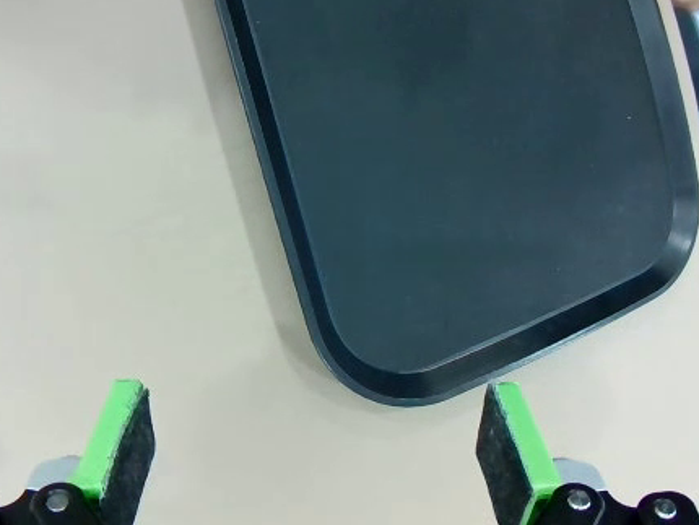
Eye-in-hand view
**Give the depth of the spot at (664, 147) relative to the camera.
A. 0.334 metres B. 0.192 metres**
A

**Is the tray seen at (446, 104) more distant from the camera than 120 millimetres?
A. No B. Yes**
B

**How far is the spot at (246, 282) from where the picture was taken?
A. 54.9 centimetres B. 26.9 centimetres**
B

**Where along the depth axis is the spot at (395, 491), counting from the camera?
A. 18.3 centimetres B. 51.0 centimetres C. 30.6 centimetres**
C

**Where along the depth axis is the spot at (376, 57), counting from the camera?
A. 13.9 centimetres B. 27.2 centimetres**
B

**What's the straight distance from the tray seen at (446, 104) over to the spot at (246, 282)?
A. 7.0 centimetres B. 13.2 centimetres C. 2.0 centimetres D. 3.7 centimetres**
B

